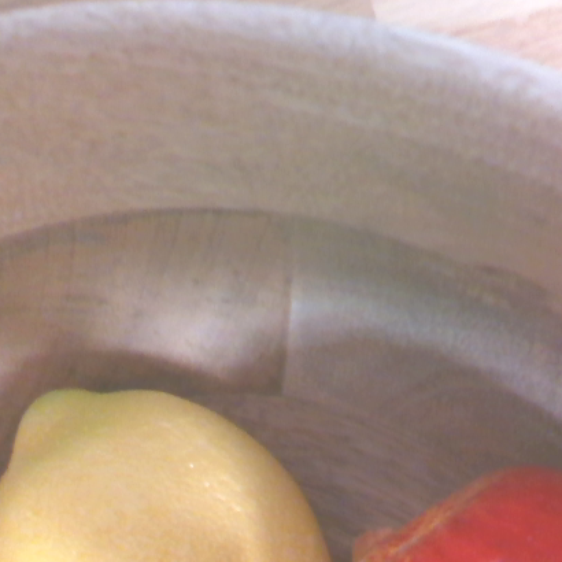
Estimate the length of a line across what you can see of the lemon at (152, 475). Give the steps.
Physical span ≈ 6.0 cm
Edge pixels: (3, 475), (288, 475)
Span in the image = 288 − 3 = 285 px
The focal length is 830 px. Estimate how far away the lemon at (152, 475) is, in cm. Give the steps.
Depth = focal length × physical span / span in the image = 830 × 6.0 / 285 = 17.5 cm
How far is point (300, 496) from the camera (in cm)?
18.4
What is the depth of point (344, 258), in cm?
16.7
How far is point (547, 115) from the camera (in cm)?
11.9
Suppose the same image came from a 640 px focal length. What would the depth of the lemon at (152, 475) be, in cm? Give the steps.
Depth = focal length × physical span / span in the image = 640 × 6.0 / 285 = 13.5 cm
